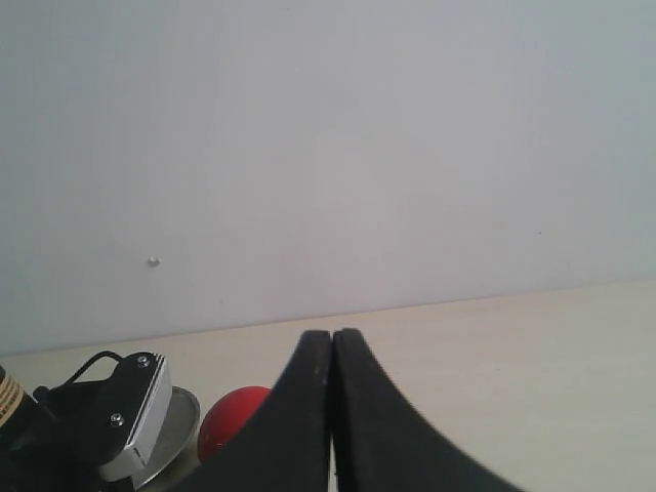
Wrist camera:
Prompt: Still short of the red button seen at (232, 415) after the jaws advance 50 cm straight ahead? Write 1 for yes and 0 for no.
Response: 0

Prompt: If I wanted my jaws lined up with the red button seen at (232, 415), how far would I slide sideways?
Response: left 7.8 cm

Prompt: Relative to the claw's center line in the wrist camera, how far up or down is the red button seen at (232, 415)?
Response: down 22.6 cm

